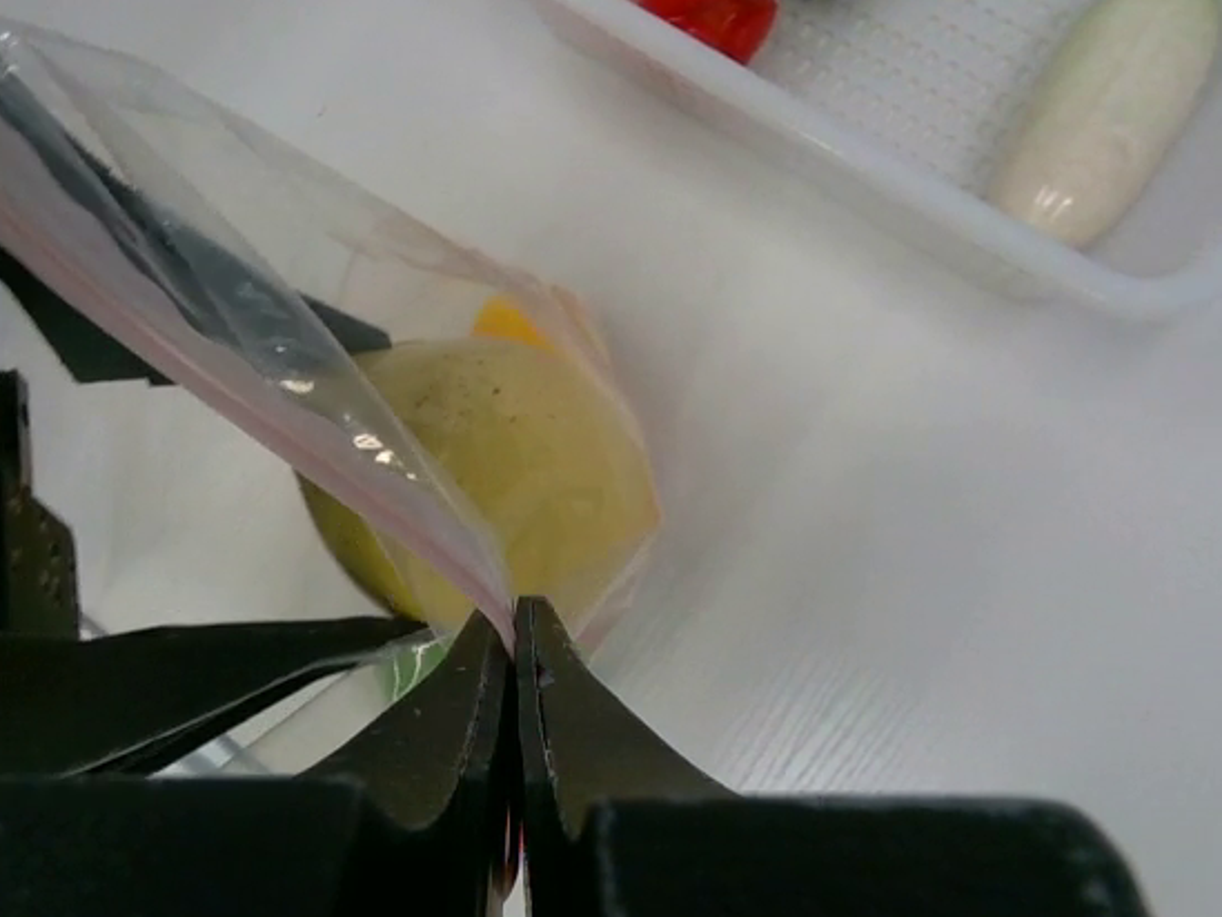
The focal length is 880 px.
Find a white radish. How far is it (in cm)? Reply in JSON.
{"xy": [1118, 92], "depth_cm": 33.9}
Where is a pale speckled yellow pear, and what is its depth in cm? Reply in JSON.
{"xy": [515, 419], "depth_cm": 19.3}
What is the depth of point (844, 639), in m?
0.381
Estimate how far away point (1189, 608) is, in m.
0.365
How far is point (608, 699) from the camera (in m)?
0.100
